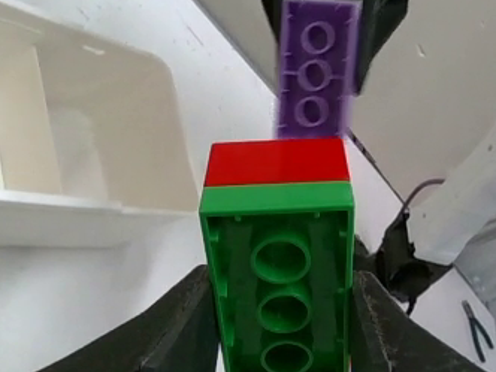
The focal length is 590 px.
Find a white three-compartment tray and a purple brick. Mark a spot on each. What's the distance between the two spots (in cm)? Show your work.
White three-compartment tray: pixel (12, 129), depth: about 41.9 cm
Purple brick: pixel (321, 27), depth: about 23.0 cm
Difference across the image: about 21.7 cm
Depth difference = 41.9 - 23.0 = 18.9 cm
Distance = sqrt(difference across the image^2 + depth difference^2) = sqrt(21.7^2 + 18.9^2) = 28.8 cm
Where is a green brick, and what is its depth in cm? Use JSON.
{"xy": [278, 241], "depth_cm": 13.0}
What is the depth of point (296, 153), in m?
0.136
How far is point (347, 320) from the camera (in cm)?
13.7
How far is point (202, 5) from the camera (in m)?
0.856
